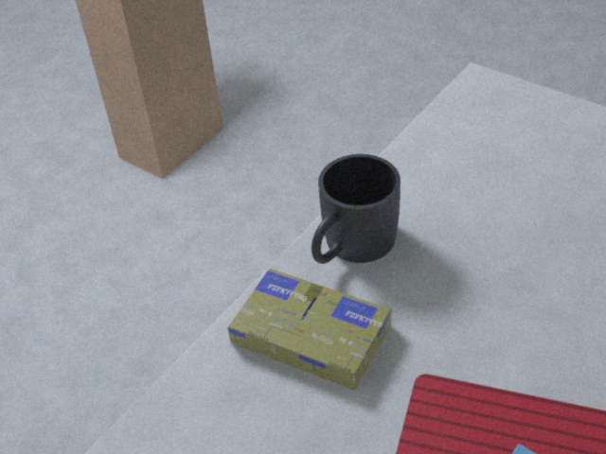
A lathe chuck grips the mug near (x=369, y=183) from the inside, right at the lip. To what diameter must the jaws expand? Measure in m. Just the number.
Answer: 0.074
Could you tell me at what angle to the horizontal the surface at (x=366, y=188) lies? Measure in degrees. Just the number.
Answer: 87
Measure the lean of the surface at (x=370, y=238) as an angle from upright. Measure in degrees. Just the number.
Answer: 3
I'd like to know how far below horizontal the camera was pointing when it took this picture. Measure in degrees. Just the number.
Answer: 45
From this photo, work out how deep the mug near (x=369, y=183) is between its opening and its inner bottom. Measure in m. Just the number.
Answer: 0.080
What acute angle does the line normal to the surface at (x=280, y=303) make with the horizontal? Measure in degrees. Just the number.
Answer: 90
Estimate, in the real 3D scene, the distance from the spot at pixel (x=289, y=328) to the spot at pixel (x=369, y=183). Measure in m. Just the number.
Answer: 0.196
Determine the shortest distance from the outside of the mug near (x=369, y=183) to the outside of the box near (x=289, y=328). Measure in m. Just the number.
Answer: 0.022
